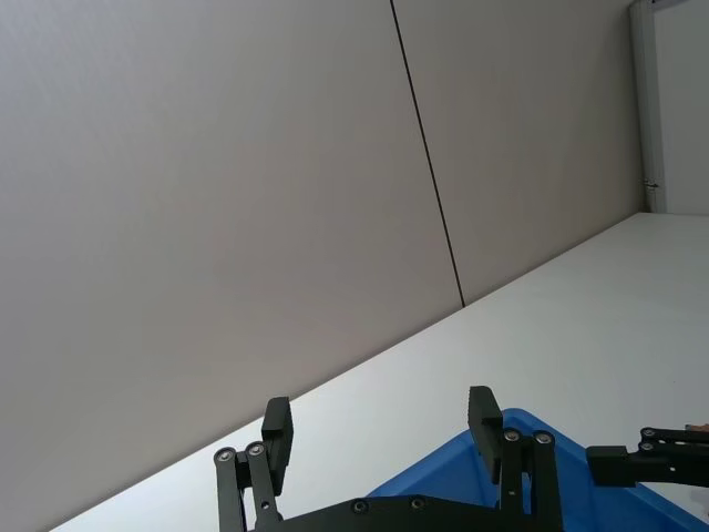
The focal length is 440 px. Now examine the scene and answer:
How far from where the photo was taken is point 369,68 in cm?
53.9

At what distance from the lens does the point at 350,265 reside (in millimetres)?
569

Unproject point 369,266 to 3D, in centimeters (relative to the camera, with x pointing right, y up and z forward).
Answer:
(1.7, -0.9, 58.3)

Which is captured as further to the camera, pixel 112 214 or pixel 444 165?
pixel 444 165

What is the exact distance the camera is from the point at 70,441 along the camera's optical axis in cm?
45.1

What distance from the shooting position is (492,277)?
68.4cm

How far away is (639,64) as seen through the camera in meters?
0.71

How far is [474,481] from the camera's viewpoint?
1.032 ft

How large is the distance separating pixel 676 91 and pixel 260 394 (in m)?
0.77

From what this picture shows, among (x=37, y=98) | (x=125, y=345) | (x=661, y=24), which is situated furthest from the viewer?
(x=661, y=24)

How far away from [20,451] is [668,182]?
970 mm

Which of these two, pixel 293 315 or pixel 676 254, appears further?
pixel 676 254

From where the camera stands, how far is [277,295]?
1.740ft

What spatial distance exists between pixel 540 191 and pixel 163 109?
55.3 centimetres

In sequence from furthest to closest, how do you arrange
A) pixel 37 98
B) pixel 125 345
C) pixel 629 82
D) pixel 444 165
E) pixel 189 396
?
pixel 629 82 > pixel 444 165 > pixel 189 396 > pixel 125 345 > pixel 37 98

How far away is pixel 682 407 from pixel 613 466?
0.23 m

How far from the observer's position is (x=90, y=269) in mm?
436

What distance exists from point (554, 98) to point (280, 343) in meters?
0.55

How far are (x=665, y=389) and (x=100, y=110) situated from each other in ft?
1.95

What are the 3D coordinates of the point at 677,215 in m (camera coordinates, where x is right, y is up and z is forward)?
(0.551, 0.075, 0.742)

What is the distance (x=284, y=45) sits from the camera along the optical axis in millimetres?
490

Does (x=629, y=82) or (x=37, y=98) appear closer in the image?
(x=37, y=98)

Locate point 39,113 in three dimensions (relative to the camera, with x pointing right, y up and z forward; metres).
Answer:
(-0.294, 0.135, 0.400)
